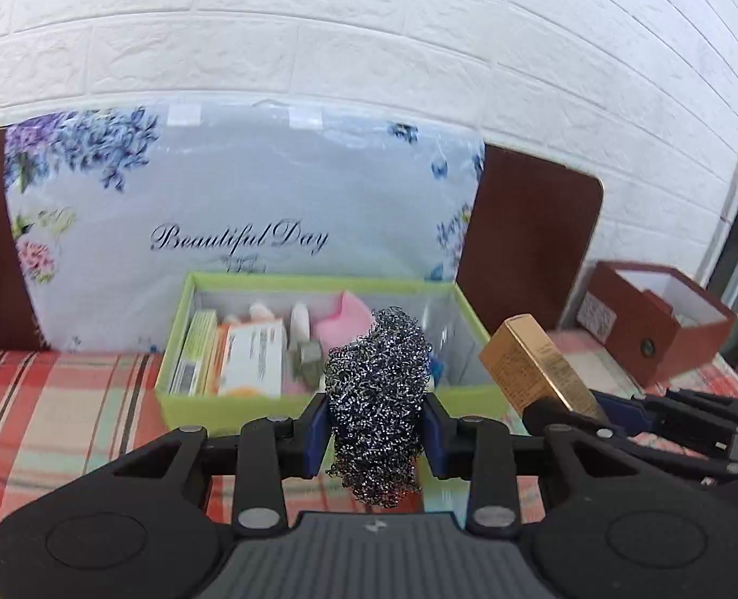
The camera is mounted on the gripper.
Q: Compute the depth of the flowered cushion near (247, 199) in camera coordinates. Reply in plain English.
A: The flowered cushion near (247, 199) sits 34.2 cm from the camera.
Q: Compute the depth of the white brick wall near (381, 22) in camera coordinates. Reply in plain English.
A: The white brick wall near (381, 22) sits 30.6 cm from the camera.
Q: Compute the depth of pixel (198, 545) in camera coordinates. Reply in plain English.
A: Pixel (198, 545) sits 5.1 cm from the camera.
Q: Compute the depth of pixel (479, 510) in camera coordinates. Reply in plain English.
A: Pixel (479, 510) sits 6.0 cm from the camera.
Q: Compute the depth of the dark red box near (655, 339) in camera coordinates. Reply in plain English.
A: The dark red box near (655, 339) sits 43.5 cm from the camera.
